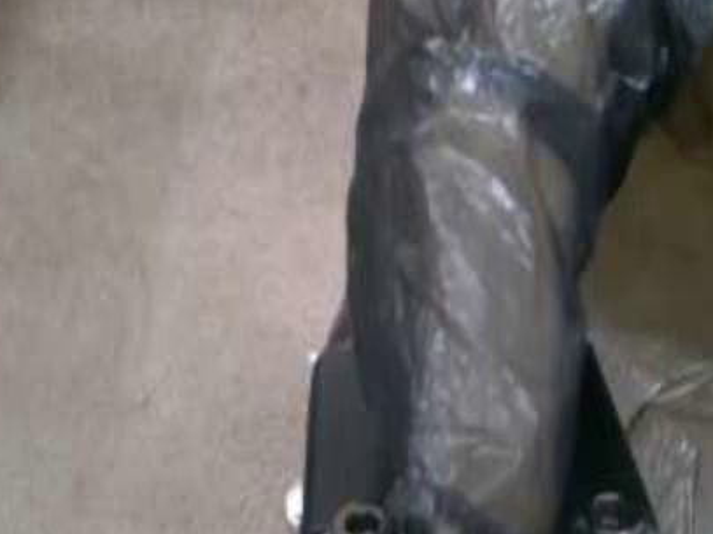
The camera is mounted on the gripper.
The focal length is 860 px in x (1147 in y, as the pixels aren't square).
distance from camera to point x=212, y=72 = 82 centimeters
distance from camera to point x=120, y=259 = 70 centimeters
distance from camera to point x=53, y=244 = 70 centimeters
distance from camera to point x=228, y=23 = 85 centimeters
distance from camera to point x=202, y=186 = 75 centimeters
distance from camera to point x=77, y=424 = 62 centimeters
